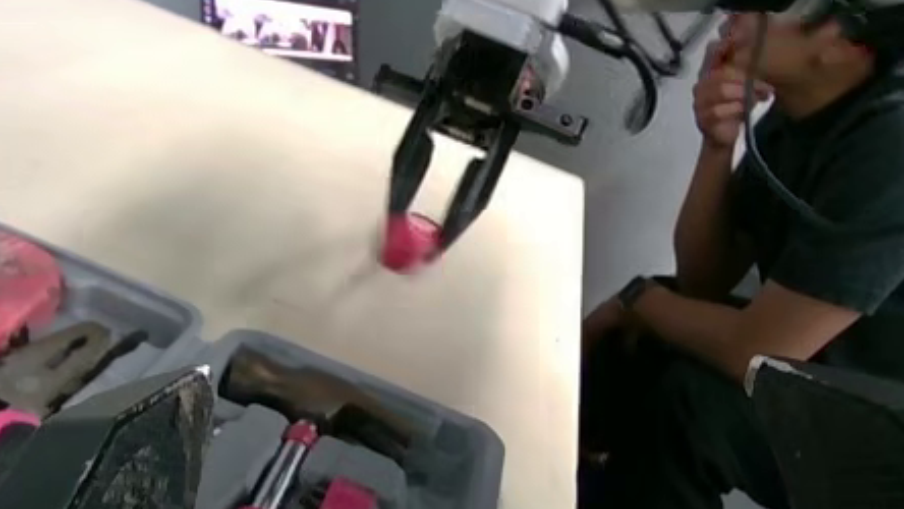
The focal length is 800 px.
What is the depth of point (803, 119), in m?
0.876
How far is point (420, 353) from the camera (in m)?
0.383
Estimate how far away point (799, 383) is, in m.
0.094
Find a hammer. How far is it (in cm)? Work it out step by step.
Position in the image: (339, 408)
Endpoints: (228, 368), (412, 434)
Apparent span = √((412 − 228)² + (434 − 368)²) = 195 px
Real span ≈ 7.2 cm
Distance from the camera = focal length × real span / apparent span = 800 × 7.2 / 195 = 29.5 cm
